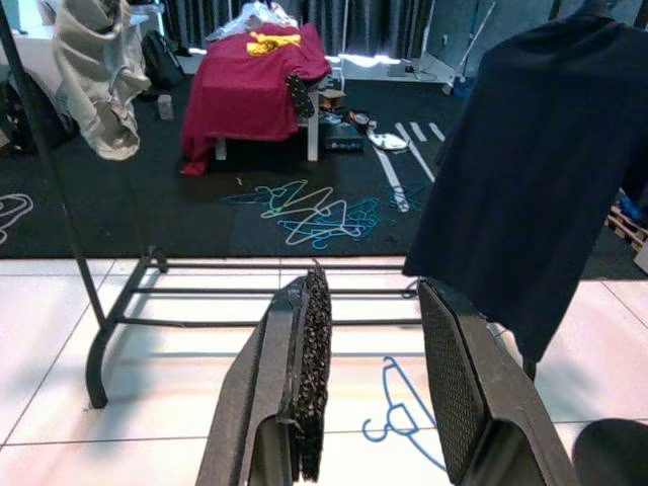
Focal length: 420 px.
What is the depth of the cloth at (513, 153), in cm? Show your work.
True size ≈ 28.0 cm
Opposite edges: (458, 124), (610, 205)
Apparent size = √((610 - 458)² + (205 - 124)²) = 172 px
Depth = focal length · true size / apparent size = 420 · 28.0 / 172 = 68.4 cm
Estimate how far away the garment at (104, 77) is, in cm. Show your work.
True size ≈ 12.4 cm
Opposite edges: (63, 86), (143, 69)
Apparent size = √((143 - 63)² + (86 - 69)²) = 82 px
Depth = focal length · true size / apparent size = 420 · 12.4 / 82 = 63.5 cm
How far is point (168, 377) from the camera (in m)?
0.933
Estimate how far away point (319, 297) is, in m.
0.099
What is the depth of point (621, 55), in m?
0.576
